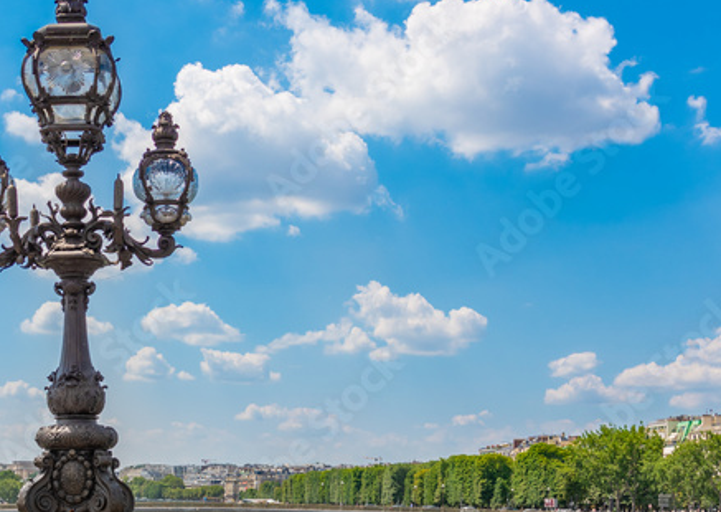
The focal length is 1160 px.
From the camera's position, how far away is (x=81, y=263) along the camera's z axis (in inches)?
292

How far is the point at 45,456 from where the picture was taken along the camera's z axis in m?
7.20

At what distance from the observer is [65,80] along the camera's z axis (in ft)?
24.7

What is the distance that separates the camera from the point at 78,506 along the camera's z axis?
7134 millimetres

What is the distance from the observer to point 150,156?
7.66 m

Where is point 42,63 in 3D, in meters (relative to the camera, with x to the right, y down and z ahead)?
(-2.14, -1.29, 7.52)

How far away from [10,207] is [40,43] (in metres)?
1.13

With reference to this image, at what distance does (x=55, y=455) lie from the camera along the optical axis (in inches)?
283

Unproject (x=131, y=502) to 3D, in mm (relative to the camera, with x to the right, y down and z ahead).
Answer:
(-1437, 1540, 7178)

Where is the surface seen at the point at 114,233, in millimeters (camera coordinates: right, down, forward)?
(-1639, -146, 7565)

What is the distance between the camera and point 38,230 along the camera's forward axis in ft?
24.7

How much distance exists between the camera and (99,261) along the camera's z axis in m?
7.49

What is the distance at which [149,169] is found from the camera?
762 cm
